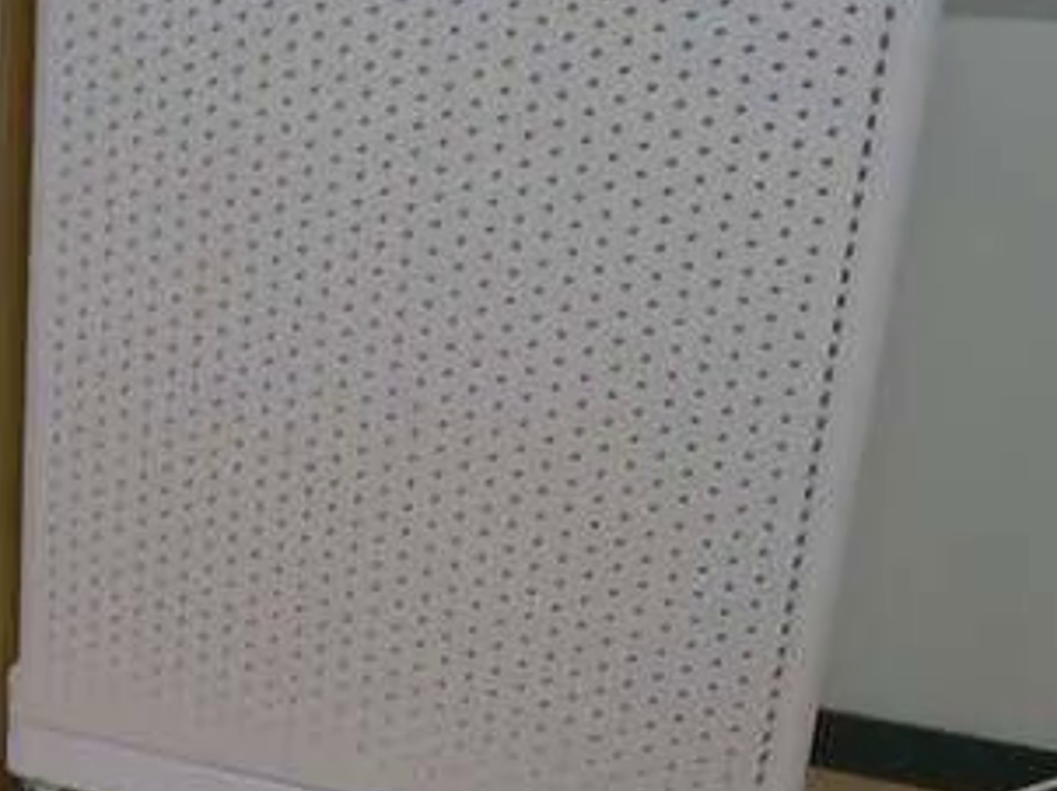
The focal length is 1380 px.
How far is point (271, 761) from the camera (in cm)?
93.7
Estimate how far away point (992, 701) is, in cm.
126.7
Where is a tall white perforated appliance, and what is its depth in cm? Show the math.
Location: (488, 29)
Edge pixels: (34, 291), (881, 321)
Span in the image = sqrt((881 - 34)^2 + (321 - 291)^2) = 848 px
True span ≈ 53.3 cm
Depth = focal length * true span / span in the image = 1380 * 53.3 / 848 = 86.7 cm
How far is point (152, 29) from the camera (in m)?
0.851
